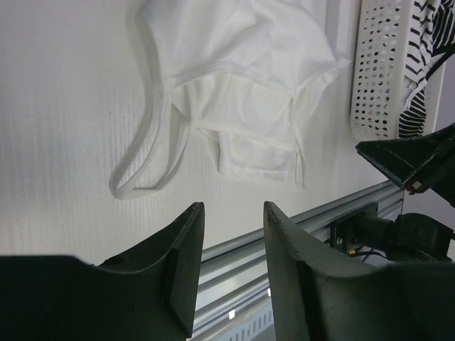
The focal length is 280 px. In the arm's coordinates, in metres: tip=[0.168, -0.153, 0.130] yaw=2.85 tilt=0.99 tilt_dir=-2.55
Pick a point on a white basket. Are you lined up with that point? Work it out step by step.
White basket: pixel (378, 87)
Spot straight below the gripper: (136, 176)
Offset right in the image ≈ 0.385 m
Offset up in the image ≈ 0.102 m
Image right, in the arm's axes = (cos(yaw), sin(yaw)) = (cos(2.85), sin(2.85)) = (-0.958, 0.287)
Image up, in the arm's axes = (-sin(yaw), cos(yaw)) = (-0.287, -0.958)
Move = offset right × image right + offset up × image up = 0.385 × (-0.958, 0.287) + 0.102 × (-0.287, -0.958) = (-0.398, 0.013) m
New position = tip + move = (0.168, -0.153) + (-0.398, 0.013) = (-0.230, -0.140) m
Distance to move = √((-0.398)² + 0.013²) = 0.398 m
Lined up (within 0.02 m)? 0.398 ≥ 0.02, so no
